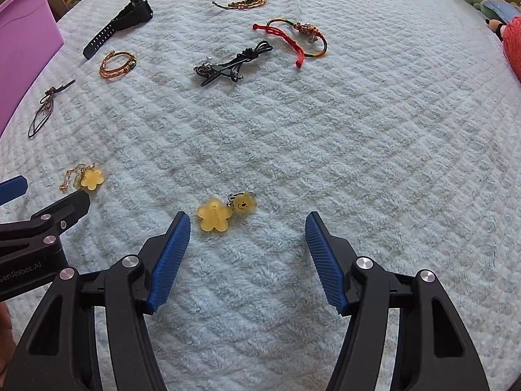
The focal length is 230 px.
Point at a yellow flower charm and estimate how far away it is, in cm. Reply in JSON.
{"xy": [216, 213], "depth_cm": 13.3}
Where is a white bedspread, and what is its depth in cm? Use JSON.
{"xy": [410, 134], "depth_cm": 14.7}
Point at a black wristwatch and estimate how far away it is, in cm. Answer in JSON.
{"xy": [138, 12], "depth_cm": 26.4}
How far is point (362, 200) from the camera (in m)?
0.128
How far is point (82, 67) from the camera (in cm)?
24.5
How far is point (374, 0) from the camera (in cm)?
28.0
